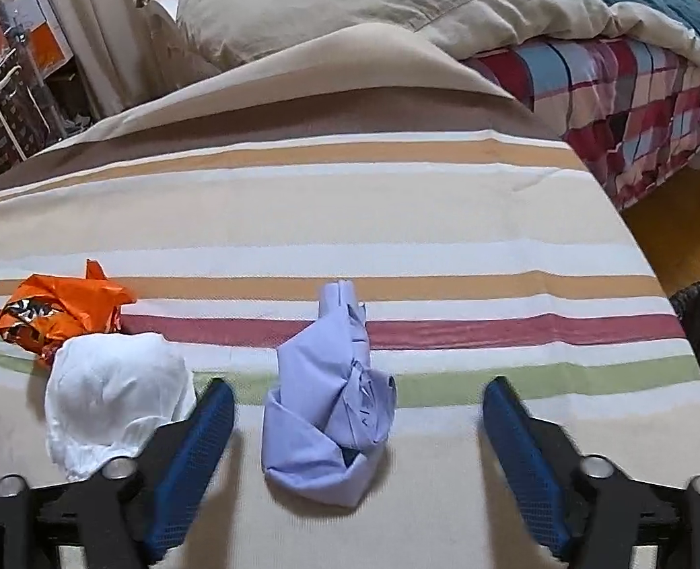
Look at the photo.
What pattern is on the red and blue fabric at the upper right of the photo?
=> It has a plaid pattern.
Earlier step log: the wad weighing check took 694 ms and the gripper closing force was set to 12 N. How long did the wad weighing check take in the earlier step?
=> The wad weighing check took 694 ms.
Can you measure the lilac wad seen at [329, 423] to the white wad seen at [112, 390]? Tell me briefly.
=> approx 2.4in
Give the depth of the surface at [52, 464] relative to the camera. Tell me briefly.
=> Somewhere near 4.6in.
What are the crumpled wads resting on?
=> A striped cloth
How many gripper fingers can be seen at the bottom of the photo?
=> Two gripper fingers can be seen.
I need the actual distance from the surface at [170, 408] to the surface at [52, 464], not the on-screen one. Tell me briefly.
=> roughly 2.7in
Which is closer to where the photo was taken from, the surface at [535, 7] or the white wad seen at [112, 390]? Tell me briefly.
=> It looks like the white wad seen at [112, 390] is nearer.
